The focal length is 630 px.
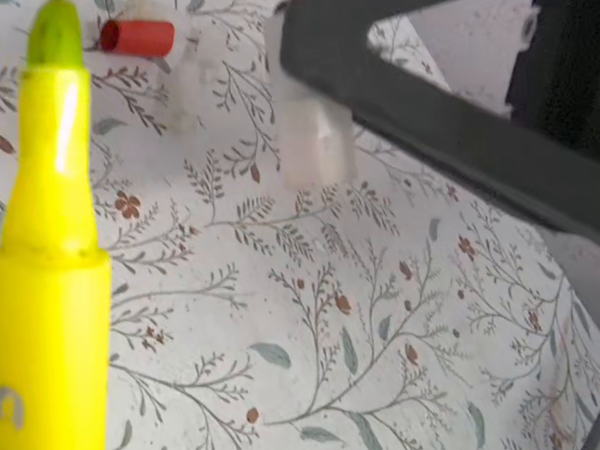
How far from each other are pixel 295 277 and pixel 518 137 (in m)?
0.217

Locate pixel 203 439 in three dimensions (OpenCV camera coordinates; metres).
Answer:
(-0.037, 0.080, 0.251)

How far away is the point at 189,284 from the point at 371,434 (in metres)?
0.122

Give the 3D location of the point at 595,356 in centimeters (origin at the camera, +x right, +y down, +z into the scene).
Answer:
(21.3, 9.9, 61.8)

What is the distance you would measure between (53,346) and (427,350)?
373 millimetres

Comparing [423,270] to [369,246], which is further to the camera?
[423,270]

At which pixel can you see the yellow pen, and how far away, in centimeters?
(45, 339), 6.3 centimeters

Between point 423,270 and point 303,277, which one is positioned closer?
point 303,277

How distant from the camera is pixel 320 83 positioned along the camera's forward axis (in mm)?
139

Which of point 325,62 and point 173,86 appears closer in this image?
point 325,62

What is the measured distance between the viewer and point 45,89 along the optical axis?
6.4 centimetres

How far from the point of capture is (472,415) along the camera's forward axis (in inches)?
16.78

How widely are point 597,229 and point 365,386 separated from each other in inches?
8.95

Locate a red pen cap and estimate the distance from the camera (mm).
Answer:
(138, 36), 309 mm

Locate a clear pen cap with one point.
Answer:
(180, 88)

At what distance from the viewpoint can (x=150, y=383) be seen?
0.241 m

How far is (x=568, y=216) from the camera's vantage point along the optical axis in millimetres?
141

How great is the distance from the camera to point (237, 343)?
0.291 metres

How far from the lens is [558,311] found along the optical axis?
603 mm

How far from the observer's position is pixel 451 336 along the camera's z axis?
45.0cm
